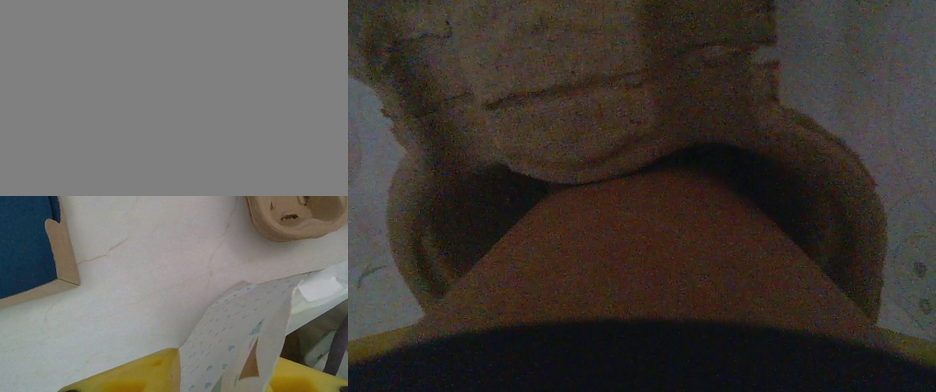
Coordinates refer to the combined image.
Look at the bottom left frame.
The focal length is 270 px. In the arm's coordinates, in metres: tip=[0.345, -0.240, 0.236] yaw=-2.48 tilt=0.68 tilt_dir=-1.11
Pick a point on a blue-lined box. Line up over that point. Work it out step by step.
Blue-lined box: pixel (21, 222)
Spot straight below the gripper: (178, 333)
Error right in the image ~ -0.177 m
Error up in the image ~ 0.124 m
Image right, in the arm's axes = (cos(yaw), sin(yaw)) = (cos(-2.48), sin(-2.48)) = (-0.789, -0.614)
Image up, in the arm's axes = (-sin(yaw), cos(yaw)) = (0.614, -0.789)
Move = error right * image right + error up * image up = -0.177 * (-0.789, -0.614) + 0.124 * (0.614, -0.789) = (0.216, 0.011) m
New position = tip + move = (0.345, -0.240) + (0.216, 0.011) = (0.561, -0.229) m
Distance to move = sqrt(0.216**2 + 0.011**2) = 0.216 m
Lined up before moving (within 0.02 m)? 0.216 >= 0.02, so no
